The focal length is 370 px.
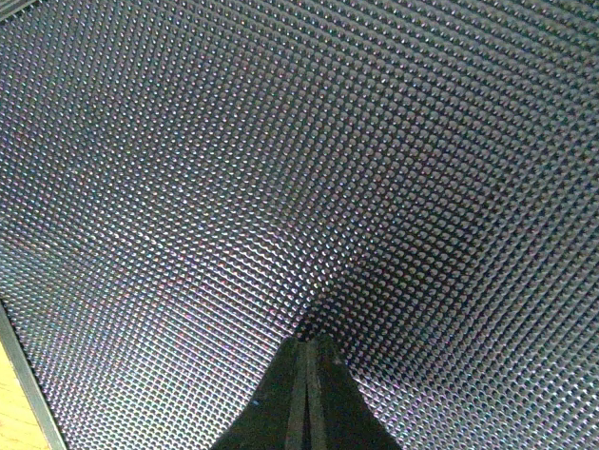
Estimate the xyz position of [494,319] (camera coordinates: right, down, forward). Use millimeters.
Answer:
(48, 23, 90)

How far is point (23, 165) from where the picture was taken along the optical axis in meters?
0.11

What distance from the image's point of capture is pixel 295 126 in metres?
0.09

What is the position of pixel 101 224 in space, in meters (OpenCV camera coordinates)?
(-0.058, 0.000, 0.108)

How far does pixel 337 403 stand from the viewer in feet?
0.20

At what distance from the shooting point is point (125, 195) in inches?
4.11

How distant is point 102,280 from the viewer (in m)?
0.11

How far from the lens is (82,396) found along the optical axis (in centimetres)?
12.5

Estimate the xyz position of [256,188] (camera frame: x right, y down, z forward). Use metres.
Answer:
(-0.011, -0.009, 0.096)

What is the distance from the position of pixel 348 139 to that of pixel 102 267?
82mm

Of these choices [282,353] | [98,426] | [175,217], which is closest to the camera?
[282,353]

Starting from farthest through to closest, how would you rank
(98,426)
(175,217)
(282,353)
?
(98,426) > (175,217) > (282,353)

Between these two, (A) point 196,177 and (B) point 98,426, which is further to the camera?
(B) point 98,426

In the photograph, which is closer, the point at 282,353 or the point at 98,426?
the point at 282,353

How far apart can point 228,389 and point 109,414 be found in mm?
45

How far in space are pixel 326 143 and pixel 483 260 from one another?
46mm

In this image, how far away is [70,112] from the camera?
10.2 cm

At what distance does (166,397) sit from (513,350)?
0.10m

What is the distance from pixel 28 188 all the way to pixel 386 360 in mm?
115

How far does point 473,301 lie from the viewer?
0.09 m

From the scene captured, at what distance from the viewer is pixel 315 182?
0.09m

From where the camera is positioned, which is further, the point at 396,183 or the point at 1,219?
the point at 1,219

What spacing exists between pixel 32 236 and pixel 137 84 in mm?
60
